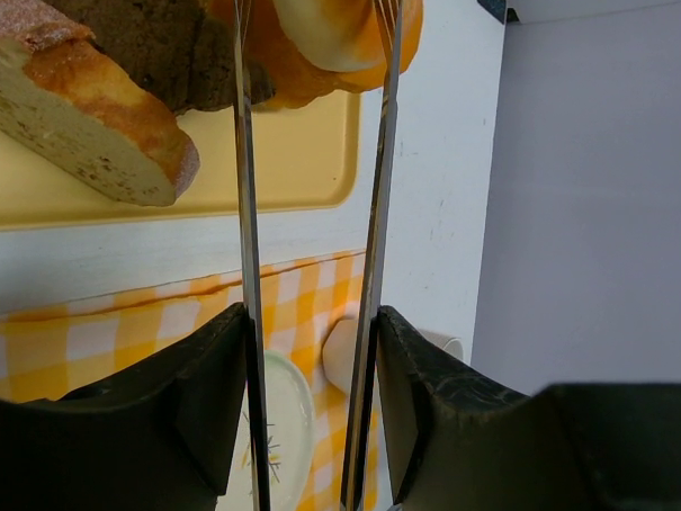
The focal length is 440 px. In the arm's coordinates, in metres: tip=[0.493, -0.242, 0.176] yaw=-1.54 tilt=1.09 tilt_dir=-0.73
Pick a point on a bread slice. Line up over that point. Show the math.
Bread slice: at (57, 96)
Spot straight below the gripper: (95, 263)
Error right in the picture ≈ -0.044 m
Error up in the picture ≈ 0.072 m
Picture right, in the arm's axes = (cos(yaw), sin(yaw)) = (cos(-1.54), sin(-1.54)) = (0.031, -1.000)
Picture up, in the arm's axes = (-sin(yaw), cos(yaw)) = (1.000, 0.031)
Move = error right · picture right + error up · picture up = -0.044 · (0.031, -1.000) + 0.072 · (1.000, 0.031) = (0.071, 0.046) m
Target = tip + move = (0.493, -0.242) + (0.071, 0.046) = (0.564, -0.196) m
Distance to move = √(0.071² + 0.046²) = 0.085 m
Already lined up (within 0.02 m)? 0.085 ≥ 0.02, so no
